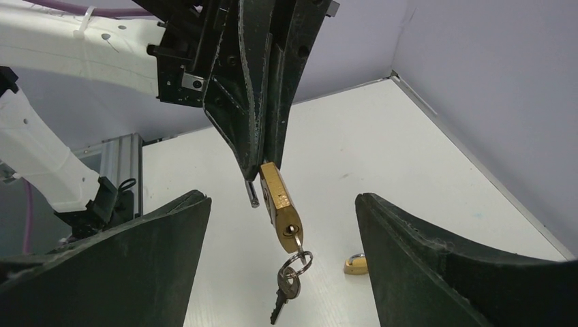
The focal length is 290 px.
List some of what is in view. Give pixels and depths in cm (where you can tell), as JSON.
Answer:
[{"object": "spare key", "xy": [286, 289]}, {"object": "padlock", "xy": [280, 201], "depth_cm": 13.1}, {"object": "shackle", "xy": [253, 195]}]

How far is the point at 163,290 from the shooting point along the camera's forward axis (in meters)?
0.095

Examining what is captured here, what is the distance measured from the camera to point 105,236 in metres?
0.086

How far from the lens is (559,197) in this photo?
19.67 inches

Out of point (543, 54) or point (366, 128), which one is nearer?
point (543, 54)

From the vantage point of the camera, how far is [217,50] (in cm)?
18.6

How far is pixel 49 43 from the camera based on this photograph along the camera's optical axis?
26.1 centimetres

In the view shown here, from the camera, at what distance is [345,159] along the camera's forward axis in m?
0.662

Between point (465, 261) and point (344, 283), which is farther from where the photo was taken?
point (344, 283)

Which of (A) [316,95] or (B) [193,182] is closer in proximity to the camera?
(B) [193,182]

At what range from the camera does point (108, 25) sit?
26.5cm

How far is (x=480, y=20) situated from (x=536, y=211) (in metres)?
0.373

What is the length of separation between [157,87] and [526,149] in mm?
621

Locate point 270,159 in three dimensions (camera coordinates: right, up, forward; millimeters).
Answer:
(-9, 1, 161)

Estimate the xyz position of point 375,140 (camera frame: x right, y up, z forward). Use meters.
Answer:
(0.209, 0.050, 0.690)

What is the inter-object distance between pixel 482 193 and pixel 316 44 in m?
0.502

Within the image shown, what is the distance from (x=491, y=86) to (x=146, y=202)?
2.441 ft

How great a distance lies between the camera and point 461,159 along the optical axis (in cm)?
63.6
